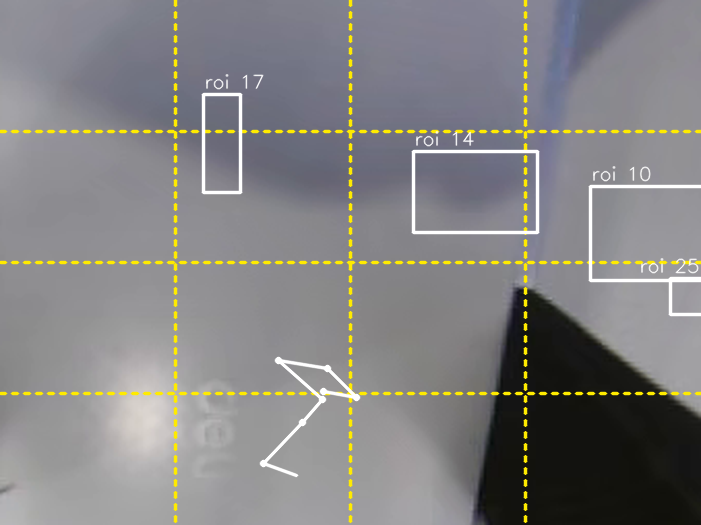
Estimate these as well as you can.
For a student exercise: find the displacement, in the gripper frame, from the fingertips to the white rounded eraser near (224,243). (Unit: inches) 0.1in to the right, 0.8in up, 0.4in back
